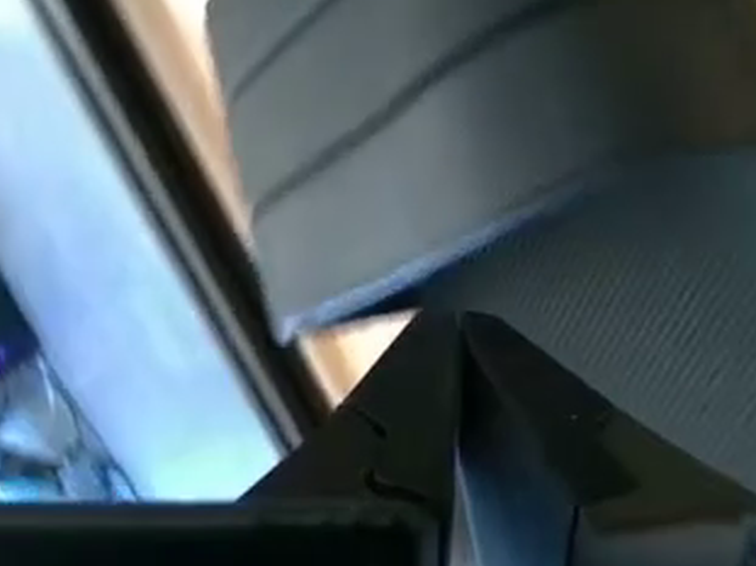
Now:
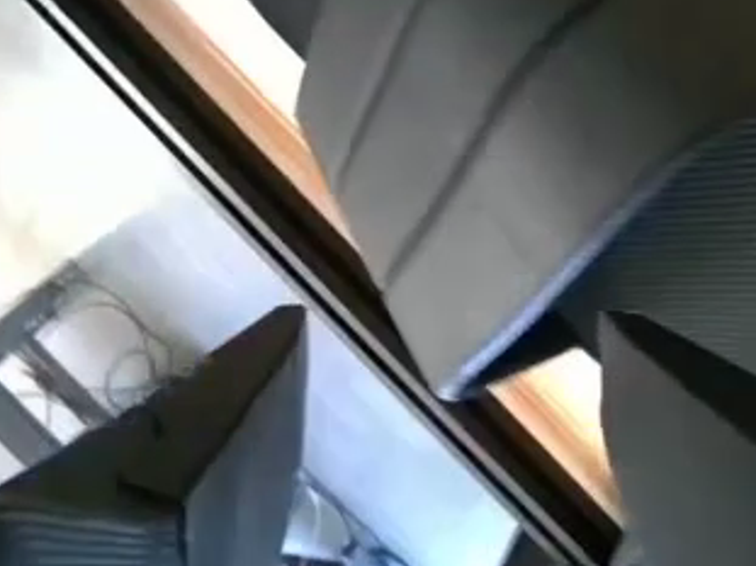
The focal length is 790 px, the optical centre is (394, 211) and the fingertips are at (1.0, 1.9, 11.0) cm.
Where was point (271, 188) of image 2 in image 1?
[129, 68]
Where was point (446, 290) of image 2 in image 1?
[322, 234]
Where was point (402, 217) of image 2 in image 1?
[292, 153]
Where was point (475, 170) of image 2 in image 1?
[381, 125]
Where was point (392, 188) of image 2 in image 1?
[287, 114]
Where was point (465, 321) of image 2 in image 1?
[334, 269]
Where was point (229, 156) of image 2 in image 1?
[93, 20]
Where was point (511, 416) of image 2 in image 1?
[305, 363]
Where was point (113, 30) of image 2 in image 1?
out of view
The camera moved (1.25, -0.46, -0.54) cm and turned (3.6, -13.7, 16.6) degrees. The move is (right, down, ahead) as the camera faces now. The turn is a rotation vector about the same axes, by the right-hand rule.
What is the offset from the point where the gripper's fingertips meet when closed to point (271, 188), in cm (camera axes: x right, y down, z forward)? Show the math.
Same point in image 1: (129, 68)
Lens distortion: small
With the camera's turn undone = (129, 68) rotated by (-3.6, 13.7, -16.6) degrees = (305, 175)
Shift in x = 305 - 271 = 34 px
Pixels from centre = 305 - 394 = -89 px
Depth = (focal length * move right - pixels from centre * move ahead) / shift = (790 * 1.25 - (-89) * (-0.54)) / 34 = (987.5 - 48.06) / 34 = 939.44 / 34 = 27.6 cm
Right of the camera = (x - centre x) * depth / focal length = (271 - 394) * 27.6 / 790 = -4.3 cm
Down from the camera = (y - centre y) * depth / focal length = (188 - 211) * 27.6 / 790 = -0.8 cm
Offset = (right, down, depth) - fingertips = (-4.3, -0.8, 27.6) - (1.0, 1.9, 11.0) = (-5.3, -2.7, 16.6) cm
Would the fingertips close on that exact spot? no
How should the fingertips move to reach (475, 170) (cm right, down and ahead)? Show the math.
Same point in image 1: (381, 125)
Lens distortion: small
With the camera's turn undone = (381, 125) rotated by (-3.6, 13.7, -16.6) degrees = (552, 153)
Shift in x = 552 - 475 = 77 px
Pixels from centre = 552 - 394 = 158 px
Depth = (focal length * move right - pixels from centre * move ahead) / shift = (790 * 1.25 - 158 * (-0.54)) / 77 = (987.5 - (-85.32)) / 77 = 1072.82 / 77 = 13.9 cm
Right of the camera = (x - centre x) * depth / focal length = (475 - 394) * 13.9 / 790 = 1.4 cm
Down from the camera = (y - centre y) * depth / focal length = (170 - 211) * 13.9 / 790 = -0.7 cm
Offset = (right, down, depth) - fingertips = (1.4, -0.7, 13.9) - (1.0, 1.9, 11.0) = (0.4, -2.6, 2.9) cm
Would the fingertips close on that exact spot? no
